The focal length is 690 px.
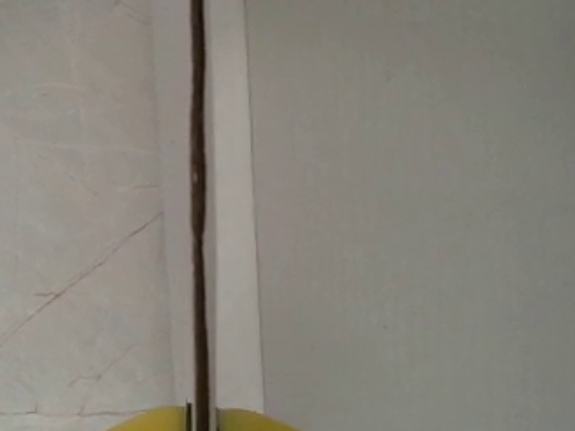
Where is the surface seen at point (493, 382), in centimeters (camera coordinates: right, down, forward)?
(6.2, 5.1, 22.0)

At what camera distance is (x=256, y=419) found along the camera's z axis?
0.087 metres

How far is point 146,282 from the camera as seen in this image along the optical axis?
0.212m

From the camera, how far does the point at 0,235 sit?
0.206 metres

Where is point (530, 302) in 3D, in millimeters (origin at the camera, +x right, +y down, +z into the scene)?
(71, 26, 216)

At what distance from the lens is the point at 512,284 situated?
215 millimetres

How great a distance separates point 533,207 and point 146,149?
116mm

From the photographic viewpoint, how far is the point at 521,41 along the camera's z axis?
0.676 feet

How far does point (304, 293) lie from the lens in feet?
0.717

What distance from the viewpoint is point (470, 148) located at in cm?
21.0

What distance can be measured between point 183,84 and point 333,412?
0.113 m

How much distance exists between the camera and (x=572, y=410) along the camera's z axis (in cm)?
22.0

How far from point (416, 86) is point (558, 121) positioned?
0.041 m

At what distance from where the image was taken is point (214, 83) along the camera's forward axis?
206 mm

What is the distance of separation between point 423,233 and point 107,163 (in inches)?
3.85

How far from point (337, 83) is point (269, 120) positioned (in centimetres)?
2.3

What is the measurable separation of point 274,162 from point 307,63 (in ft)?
0.102

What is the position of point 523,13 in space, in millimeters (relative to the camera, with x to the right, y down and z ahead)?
(67, -58, 205)

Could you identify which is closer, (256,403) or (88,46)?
(88,46)
